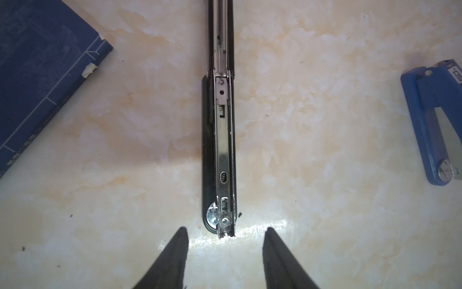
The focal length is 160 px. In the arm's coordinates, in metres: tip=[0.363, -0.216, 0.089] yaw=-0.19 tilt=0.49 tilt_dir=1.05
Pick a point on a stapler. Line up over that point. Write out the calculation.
Stapler: at (219, 151)
Where the gripper would land: (213, 204)
Error right in the picture ≈ 0.005 m
Error up in the picture ≈ 0.045 m
Picture right, in the arm's axes = (cos(yaw), sin(yaw)) = (cos(-0.19), sin(-0.19)) = (0.982, -0.189)
Picture up, in the arm's axes = (-sin(yaw), cos(yaw)) = (0.189, 0.982)
Move = error right × picture right + error up × picture up = 0.005 × (0.982, -0.189) + 0.045 × (0.189, 0.982) = (0.013, 0.043) m
Target = tip + move = (0.363, -0.216) + (0.013, 0.043) = (0.376, -0.173) m
Length of the move = √(0.013² + 0.043²) = 0.045 m
Lined up to begin with (within 0.02 m)? 0.045 ≥ 0.02, so no
